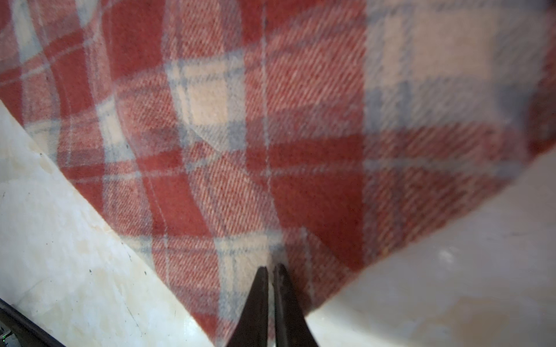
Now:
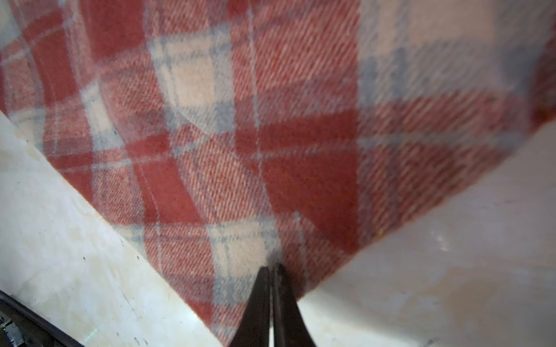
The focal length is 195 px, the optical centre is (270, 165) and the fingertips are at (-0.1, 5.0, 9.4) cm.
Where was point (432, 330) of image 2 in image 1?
out of view
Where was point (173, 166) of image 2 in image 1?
[184, 181]
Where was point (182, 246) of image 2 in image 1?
[188, 259]
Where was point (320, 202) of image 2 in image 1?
[327, 218]
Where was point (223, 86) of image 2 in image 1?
[235, 107]
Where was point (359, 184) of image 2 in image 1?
[365, 203]
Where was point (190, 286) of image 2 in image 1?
[196, 299]
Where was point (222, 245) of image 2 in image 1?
[230, 258]
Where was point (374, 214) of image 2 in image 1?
[379, 233]
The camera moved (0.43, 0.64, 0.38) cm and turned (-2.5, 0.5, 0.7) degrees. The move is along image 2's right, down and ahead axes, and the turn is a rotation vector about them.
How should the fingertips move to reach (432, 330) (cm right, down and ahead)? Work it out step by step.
Same point in image 1: out of view, so can't triangulate
Estimated depth ≈ 7.9 cm
Right of the camera ≈ 6.6 cm
Down from the camera ≈ 6.3 cm
From the fingertips = (right, down, depth) - fingertips = (6.6, 6.3, 7.9) - (-0.1, 5.0, 9.4) = (6.7, 1.3, -1.5) cm
Between the fingers? no
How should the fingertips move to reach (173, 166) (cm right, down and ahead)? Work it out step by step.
Same point in image 1: (184, 181)
Lens distortion: small, but non-square pixels can throw off triangulation
Estimated depth ≈ 10.6 cm
Right of the camera = (x - centre x) · depth / focal length = (173 - 270) · 10.6 / 195 = -5.3 cm
Down from the camera = (y - centre y) · depth / focal length = (166 - 165) · 10.6 / 195 = 0.1 cm
From the fingertips = (right, down, depth) - fingertips = (-5.3, 0.1, 10.6) - (-0.1, 5.0, 9.4) = (-5.2, -4.9, 1.2) cm
Between the fingers? no
